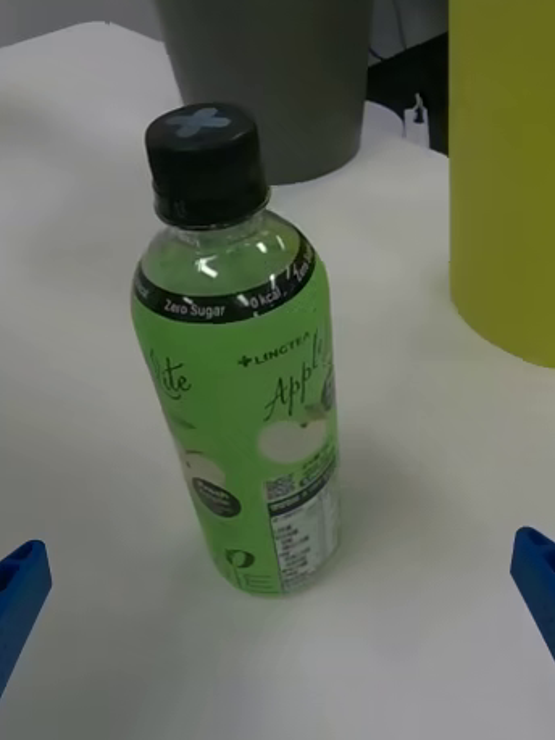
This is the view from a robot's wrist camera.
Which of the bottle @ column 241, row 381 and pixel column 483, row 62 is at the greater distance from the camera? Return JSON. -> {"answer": "pixel column 483, row 62"}
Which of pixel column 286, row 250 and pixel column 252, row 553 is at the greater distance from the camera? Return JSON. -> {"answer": "pixel column 252, row 553"}
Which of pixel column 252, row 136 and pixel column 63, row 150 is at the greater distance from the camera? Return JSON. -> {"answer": "pixel column 63, row 150"}
